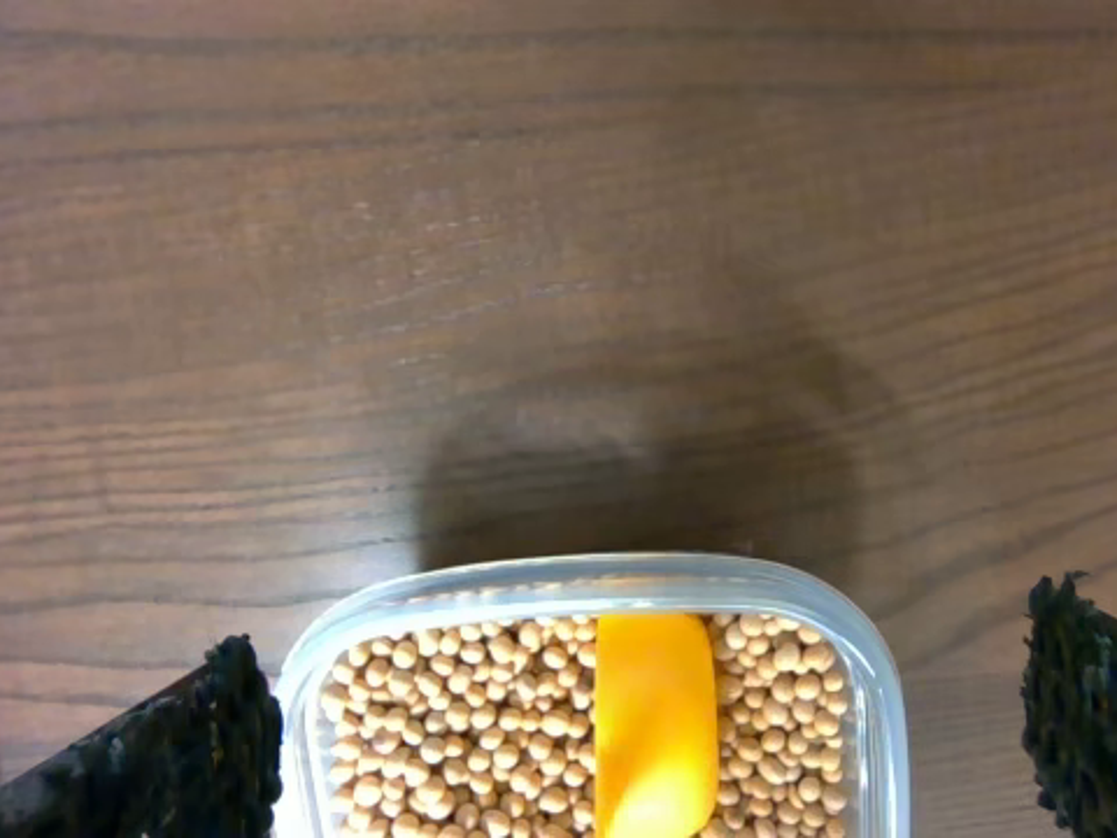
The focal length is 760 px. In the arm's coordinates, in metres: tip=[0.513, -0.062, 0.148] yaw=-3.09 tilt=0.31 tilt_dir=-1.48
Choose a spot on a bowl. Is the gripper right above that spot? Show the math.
Bowl: pixel (692, 583)
Where the gripper would land: (629, 467)
Error right in the image ≈ 0.016 m
Error up in the image ≈ -0.015 m
Image right, in the arm's axes = (cos(yaw), sin(yaw)) = (cos(-3.09), sin(-3.09)) = (-0.999, -0.052)
Image up, in the arm's axes = (-sin(yaw), cos(yaw)) = (0.052, -0.999)
Move = error right × image right + error up × image up = 0.016 × (-0.999, -0.052) + (-0.015) × (0.052, -0.999) = (-0.017, 0.014) m
Goal = tip + move = (0.513, -0.062) + (-0.017, 0.014) = (0.496, -0.048) m
Distance to move = √((-0.017)² + 0.014²) = 0.022 m
Lined up (within 0.02 m)? 0.022 ≥ 0.02, so no
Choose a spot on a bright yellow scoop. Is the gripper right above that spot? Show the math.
Bright yellow scoop: pixel (657, 678)
Where the gripper would land: (629, 467)
Error right in the image ≈ 0.008 m
Error up in the image ≈ -0.040 m
Image right, in the arm's axes = (cos(yaw), sin(yaw)) = (cos(-3.09), sin(-3.09)) = (-0.999, -0.052)
Image up, in the arm's axes = (-sin(yaw), cos(yaw)) = (0.052, -0.999)
Move = error right × image right + error up × image up = 0.008 × (-0.999, -0.052) + (-0.040) × (0.052, -0.999) = (-0.010, 0.040) m
Goal = tip + move = (0.513, -0.062) + (-0.010, 0.040) = (0.503, -0.022) m
Distance to move = √((-0.010)² + 0.040²) = 0.041 m
Lined up (within 0.02 m)? 0.041 ≥ 0.02, so no
